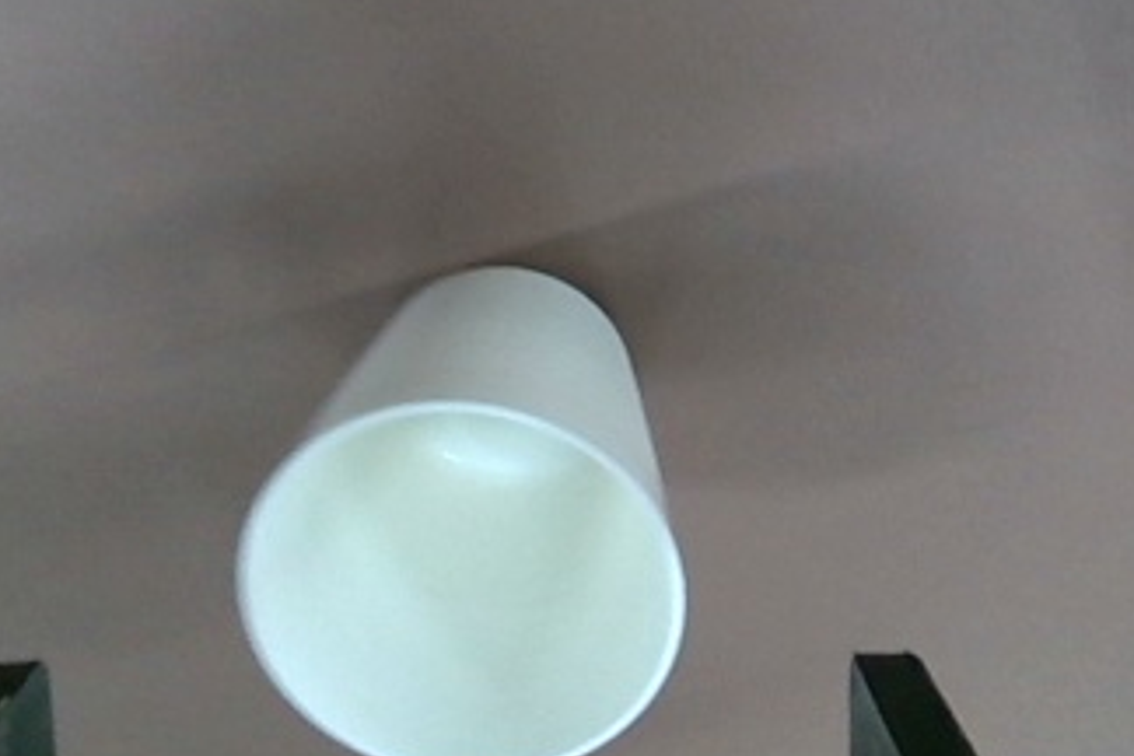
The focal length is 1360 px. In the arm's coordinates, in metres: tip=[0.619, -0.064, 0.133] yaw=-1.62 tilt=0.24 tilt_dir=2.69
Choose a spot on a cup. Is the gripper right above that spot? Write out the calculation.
Cup: at (456, 561)
Spot straight below the gripper: (513, 389)
Error right in the image ≈ -0.016 m
Error up in the image ≈ -0.059 m
Image right, in the arm's axes = (cos(yaw), sin(yaw)) = (cos(-1.62), sin(-1.62)) = (-0.049, -0.999)
Image up, in the arm's axes = (-sin(yaw), cos(yaw)) = (0.999, -0.049)
Move = error right * image right + error up * image up = -0.016 * (-0.049, -0.999) + (-0.059) * (0.999, -0.049) = (-0.058, 0.019) m
Target = tip + move = (0.619, -0.064) + (-0.058, 0.019) = (0.561, -0.045) m
Distance to move = sqrt((-0.058)^2 + 0.019^2) = 0.061 m
Lined up (within 0.02 m)? 0.061 >= 0.02, so no
